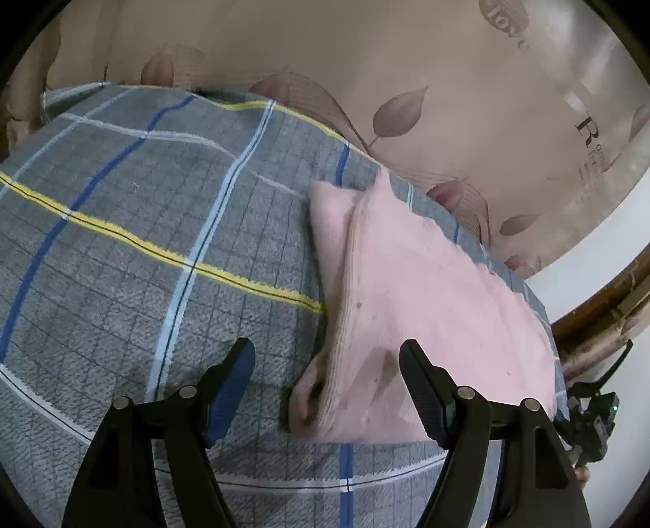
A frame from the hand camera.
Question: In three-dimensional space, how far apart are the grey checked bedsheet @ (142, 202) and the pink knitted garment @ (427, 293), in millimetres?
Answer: It comes to 216 mm.

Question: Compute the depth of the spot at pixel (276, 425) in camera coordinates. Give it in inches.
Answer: I'd say 4.1 in.

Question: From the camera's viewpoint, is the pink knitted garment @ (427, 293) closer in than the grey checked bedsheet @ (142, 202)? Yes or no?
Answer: no

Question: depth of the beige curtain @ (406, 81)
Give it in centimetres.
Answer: I'd estimate 21.5 cm.

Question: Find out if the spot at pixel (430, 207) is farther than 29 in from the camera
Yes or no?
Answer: no

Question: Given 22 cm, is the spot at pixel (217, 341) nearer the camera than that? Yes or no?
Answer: yes

